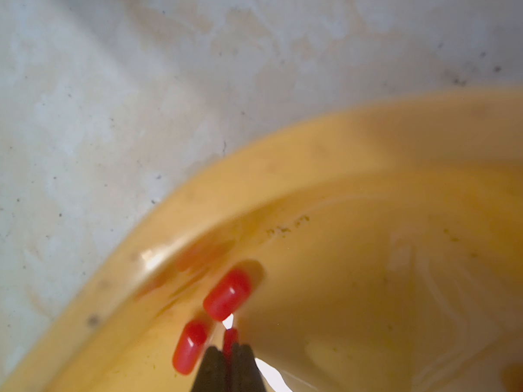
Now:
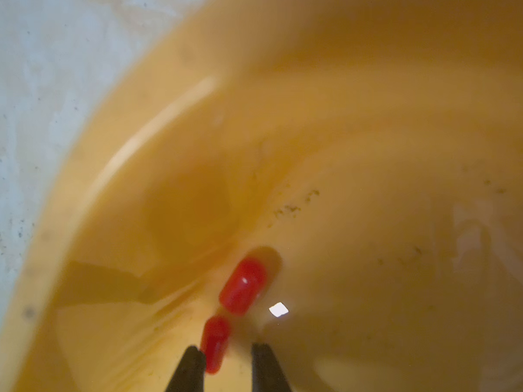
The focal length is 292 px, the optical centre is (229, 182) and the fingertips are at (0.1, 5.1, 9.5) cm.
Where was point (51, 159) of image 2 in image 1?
[32, 141]
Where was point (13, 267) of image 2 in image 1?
out of view
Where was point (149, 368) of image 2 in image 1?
[118, 366]
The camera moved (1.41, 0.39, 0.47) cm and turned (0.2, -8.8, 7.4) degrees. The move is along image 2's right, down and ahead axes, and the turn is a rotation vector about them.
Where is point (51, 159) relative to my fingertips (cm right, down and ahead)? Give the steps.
In image 1: (32, 141)
Lens distortion: small
Without the rotation = (32, 141) rotated by (-0.2, 8.8, -7.4) degrees = (88, 166)
Shift in x = 88 − 51 = 37 px
Pixels from centre = 88 − 229 = -141 px
Depth = (focal length × move right − pixels from centre × move ahead) ÷ shift = (292 × 1.41 − (-141) × 0.47) ÷ 37 = (411.72 − (-66.27)) ÷ 37 = 477.99 ÷ 37 = 12.9 cm
Right of the camera = (x − centre x) × depth ÷ focal length = (51 − 229) × 12.9 ÷ 292 = -7.9 cm
Down from the camera = (y − centre y) × depth ÷ focal length = (159 − 182) × 12.9 ÷ 292 = -1.0 cm
From the fingertips = (right, down, depth) − fingertips = (-7.9, -1.0, 12.9) − (0.1, 5.1, 9.5) = (-8.0, -6.1, 3.4) cm
Between the fingers? no
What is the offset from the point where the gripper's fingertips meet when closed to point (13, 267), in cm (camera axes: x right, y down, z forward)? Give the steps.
In image 1: out of view, so can't triangulate
Depth by eye ≈ 16.3 cm
Right of the camera ≈ -12.1 cm
Down from the camera ≈ 4.4 cm
From the fingertips = (right, down, depth) − fingertips = (-12.1, 4.4, 16.3) − (0.1, 5.1, 9.5) = (-12.2, -0.7, 6.8) cm
Between the fingers? no
